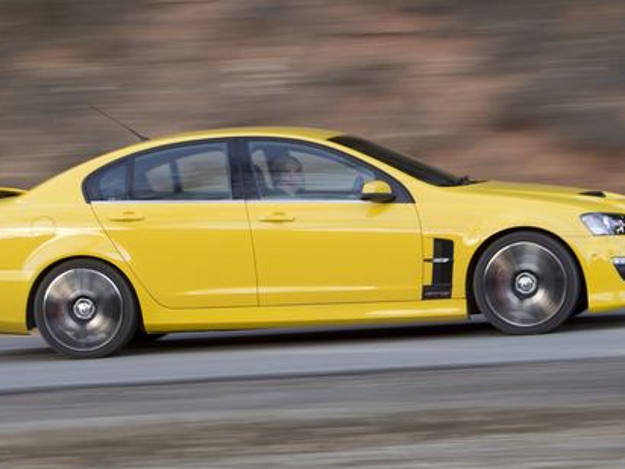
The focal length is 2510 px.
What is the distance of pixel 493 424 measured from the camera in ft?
37.7

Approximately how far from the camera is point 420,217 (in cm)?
1666

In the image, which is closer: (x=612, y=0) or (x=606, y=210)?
(x=606, y=210)

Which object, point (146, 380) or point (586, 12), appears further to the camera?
point (586, 12)

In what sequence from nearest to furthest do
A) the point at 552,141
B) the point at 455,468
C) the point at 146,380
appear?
the point at 455,468 → the point at 146,380 → the point at 552,141

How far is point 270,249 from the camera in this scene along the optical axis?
55.0 feet

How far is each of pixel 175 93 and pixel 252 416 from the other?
18.7 m

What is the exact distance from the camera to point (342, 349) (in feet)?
55.0

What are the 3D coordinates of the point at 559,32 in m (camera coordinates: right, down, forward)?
(3.08, -2.52, 31.43)

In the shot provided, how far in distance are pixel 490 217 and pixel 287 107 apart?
13.6 metres

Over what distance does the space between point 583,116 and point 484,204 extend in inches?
473

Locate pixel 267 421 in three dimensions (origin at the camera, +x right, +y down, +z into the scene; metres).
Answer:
(-0.22, 0.90, 12.09)

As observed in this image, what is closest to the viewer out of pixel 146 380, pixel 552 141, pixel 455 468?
pixel 455 468

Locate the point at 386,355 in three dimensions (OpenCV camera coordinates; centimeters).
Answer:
(47, 77, 1590)

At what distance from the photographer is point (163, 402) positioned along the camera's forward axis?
13.4 metres

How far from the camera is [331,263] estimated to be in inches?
655

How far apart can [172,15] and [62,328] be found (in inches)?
640

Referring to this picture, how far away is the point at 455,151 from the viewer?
1111 inches

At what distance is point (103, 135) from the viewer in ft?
97.0

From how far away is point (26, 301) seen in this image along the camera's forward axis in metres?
17.3

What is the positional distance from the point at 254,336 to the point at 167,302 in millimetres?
2377

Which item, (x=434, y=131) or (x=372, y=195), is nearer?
(x=372, y=195)

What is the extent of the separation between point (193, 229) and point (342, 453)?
643 cm
